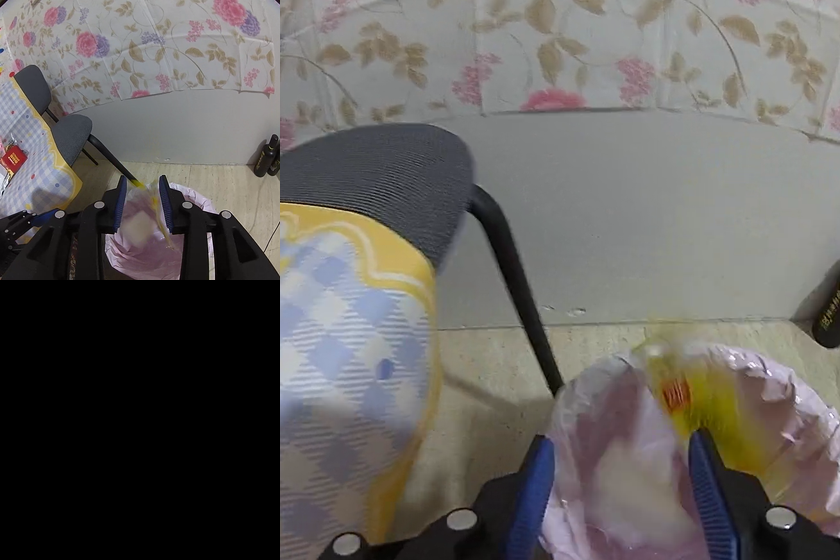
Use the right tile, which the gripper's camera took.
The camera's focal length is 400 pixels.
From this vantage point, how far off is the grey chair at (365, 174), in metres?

Close to 0.228 m.

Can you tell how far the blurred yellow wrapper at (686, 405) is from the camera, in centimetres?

I'd estimate 35.2 cm.

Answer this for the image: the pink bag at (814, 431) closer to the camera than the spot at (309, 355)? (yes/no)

No

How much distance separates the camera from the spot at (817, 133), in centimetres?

Roughly 45.2 cm from the viewpoint.

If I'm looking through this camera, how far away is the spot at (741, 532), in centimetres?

Depth: 6.2 cm.

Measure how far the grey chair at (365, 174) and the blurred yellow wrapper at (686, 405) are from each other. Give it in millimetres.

About 335 mm, straight-line.

